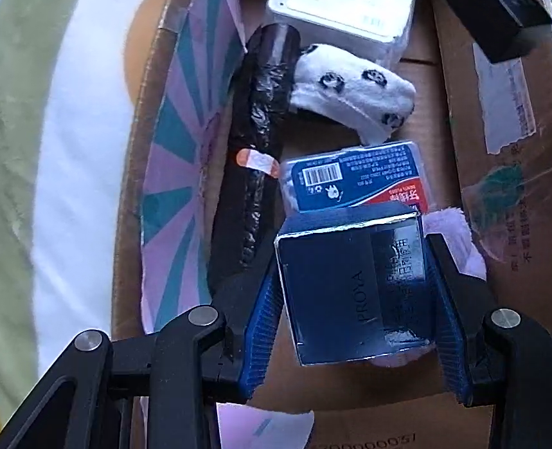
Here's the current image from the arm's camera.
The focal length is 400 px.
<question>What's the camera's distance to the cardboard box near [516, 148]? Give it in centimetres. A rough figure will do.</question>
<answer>16 cm</answer>
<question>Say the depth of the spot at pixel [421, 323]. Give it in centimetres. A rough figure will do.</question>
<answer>10 cm</answer>
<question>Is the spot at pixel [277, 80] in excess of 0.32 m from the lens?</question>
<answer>no</answer>
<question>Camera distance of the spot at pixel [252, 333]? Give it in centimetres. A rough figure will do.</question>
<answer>9 cm</answer>
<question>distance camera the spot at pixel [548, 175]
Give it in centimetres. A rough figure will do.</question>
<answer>14 cm</answer>
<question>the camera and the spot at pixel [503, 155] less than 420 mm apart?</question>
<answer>yes</answer>
